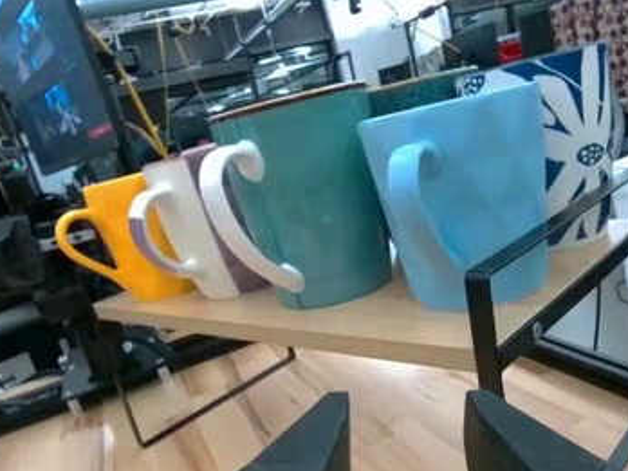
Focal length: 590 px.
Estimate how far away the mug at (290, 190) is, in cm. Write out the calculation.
Actual size ~ 11.8 cm
Endpoints: (278, 100), (307, 307)
Apparent size = sqrt((307 - 278)**2 + (307 - 100)**2) = 209 px
Depth = focal length * actual size / apparent size = 590 * 11.8 / 209 = 33.3 cm
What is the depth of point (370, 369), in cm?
61.2
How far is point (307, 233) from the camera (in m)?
0.332
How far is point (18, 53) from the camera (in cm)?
119.1
